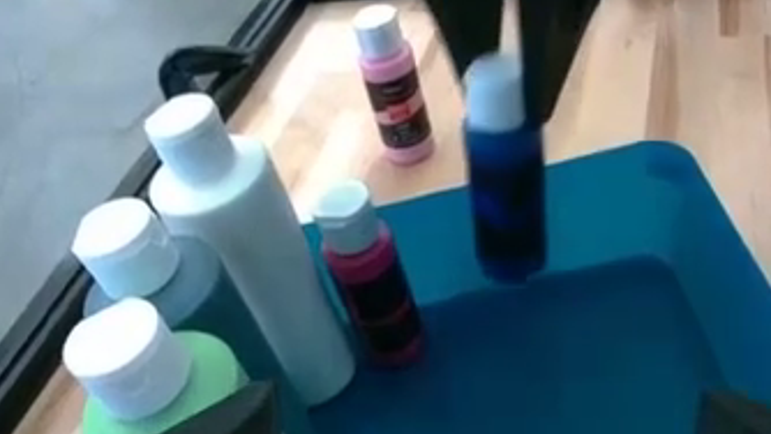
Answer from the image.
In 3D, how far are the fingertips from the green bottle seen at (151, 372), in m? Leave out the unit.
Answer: 0.124
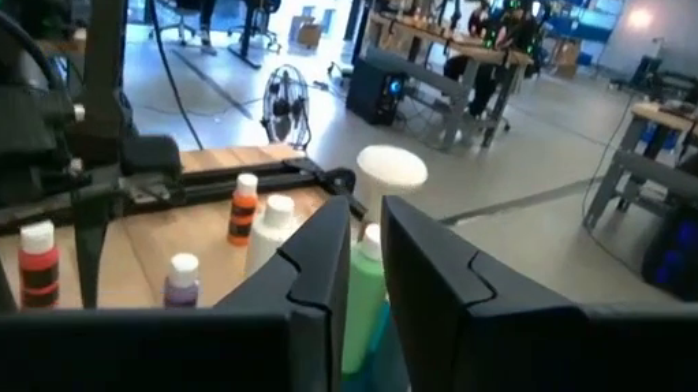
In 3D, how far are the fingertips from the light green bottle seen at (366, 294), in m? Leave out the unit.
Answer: 0.342
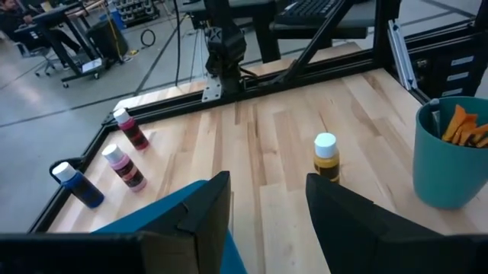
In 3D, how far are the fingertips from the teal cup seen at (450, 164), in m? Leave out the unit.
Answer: 0.243
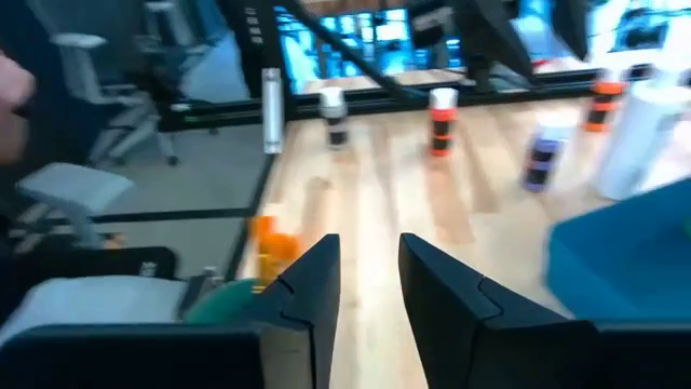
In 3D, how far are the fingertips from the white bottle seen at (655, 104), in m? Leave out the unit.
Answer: 0.399
